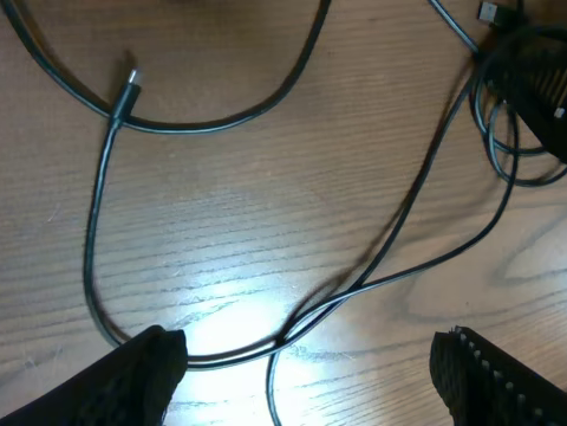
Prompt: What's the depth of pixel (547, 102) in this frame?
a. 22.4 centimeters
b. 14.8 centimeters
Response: a

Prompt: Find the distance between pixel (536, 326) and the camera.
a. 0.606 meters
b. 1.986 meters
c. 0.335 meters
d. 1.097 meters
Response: c

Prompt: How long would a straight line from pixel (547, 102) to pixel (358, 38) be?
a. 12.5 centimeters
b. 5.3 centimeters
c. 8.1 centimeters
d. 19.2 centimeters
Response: a

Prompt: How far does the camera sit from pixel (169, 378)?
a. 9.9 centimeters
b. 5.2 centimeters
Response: a

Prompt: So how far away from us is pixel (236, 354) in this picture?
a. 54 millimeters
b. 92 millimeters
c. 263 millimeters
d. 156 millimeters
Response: c

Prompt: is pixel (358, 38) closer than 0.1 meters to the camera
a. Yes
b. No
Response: b

